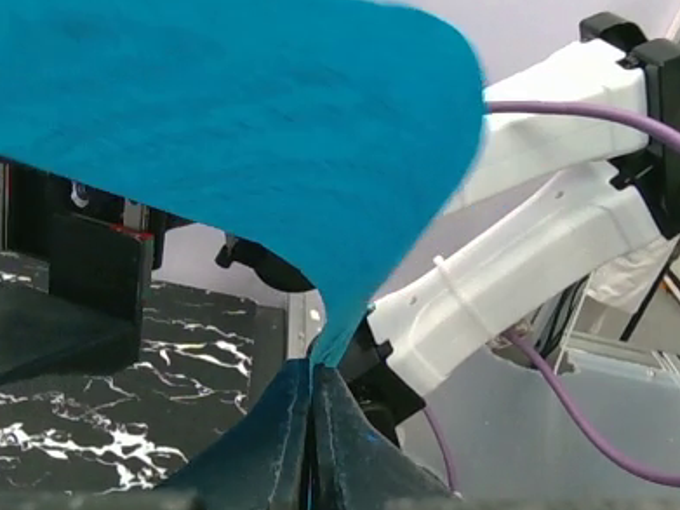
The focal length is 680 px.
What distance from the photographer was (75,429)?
528 millimetres

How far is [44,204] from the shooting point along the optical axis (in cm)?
31.7

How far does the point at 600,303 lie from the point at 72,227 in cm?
130.2

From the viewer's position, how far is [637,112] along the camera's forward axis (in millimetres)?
392

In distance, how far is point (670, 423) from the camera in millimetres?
793

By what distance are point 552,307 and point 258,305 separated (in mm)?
343

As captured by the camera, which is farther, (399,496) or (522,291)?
(522,291)

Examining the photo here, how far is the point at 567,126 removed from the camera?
0.398 metres

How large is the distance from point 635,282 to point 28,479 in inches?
49.42

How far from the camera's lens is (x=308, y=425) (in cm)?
10.4

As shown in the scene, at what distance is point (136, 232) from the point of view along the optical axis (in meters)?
0.290

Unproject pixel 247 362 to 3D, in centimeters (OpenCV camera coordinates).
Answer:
(-9.0, 10.6, 66.1)

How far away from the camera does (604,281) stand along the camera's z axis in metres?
1.389

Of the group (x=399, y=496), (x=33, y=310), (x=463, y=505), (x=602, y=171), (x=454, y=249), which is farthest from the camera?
(x=454, y=249)

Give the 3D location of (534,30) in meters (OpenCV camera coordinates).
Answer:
(0.184, -0.211, 0.660)

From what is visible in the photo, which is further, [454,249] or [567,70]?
[454,249]

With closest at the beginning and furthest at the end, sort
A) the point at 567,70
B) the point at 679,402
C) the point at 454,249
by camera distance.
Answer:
1. the point at 567,70
2. the point at 454,249
3. the point at 679,402

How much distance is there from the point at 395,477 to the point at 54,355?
0.665 ft

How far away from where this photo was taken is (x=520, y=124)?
39.7cm

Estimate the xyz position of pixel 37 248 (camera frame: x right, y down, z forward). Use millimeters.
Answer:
(-146, -3, 325)

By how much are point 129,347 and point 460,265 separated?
256 millimetres

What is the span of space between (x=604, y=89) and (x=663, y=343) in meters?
2.536

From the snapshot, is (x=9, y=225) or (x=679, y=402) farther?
(x=679, y=402)
